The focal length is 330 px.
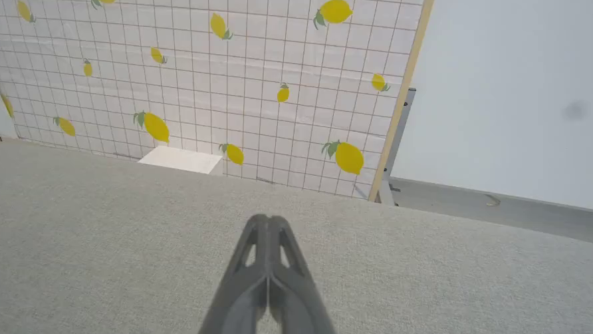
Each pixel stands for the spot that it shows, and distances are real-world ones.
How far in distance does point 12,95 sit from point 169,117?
0.585 m

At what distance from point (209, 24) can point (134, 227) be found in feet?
2.192

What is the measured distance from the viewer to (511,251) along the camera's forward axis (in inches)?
15.51

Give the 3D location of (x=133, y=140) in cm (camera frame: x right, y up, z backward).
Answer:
(-52.9, 9.0, -102.2)

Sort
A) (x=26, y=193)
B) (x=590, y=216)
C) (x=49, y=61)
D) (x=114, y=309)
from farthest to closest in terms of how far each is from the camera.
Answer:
(x=590, y=216) → (x=49, y=61) → (x=26, y=193) → (x=114, y=309)

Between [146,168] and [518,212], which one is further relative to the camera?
[518,212]

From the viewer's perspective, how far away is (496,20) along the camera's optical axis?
93.2 centimetres

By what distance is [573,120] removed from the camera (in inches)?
40.05

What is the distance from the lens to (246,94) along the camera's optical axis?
909mm

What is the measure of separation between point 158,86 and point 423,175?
0.890 metres

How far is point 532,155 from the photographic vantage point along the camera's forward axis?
42.36 inches

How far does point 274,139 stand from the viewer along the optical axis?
955 mm

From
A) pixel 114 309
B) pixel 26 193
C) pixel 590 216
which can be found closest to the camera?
pixel 114 309

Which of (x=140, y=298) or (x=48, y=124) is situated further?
(x=48, y=124)

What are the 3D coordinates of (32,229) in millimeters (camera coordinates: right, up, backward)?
(-275, -64, -304)

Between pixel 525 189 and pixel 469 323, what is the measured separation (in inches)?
40.45

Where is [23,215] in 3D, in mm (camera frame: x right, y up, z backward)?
(-300, -52, -319)

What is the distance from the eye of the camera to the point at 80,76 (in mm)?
946

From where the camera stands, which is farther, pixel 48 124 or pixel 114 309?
pixel 48 124

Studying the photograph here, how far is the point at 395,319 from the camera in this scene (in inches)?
10.75

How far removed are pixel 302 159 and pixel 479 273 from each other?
0.659m

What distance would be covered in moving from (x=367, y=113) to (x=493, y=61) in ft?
1.286

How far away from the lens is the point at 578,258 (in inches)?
15.86
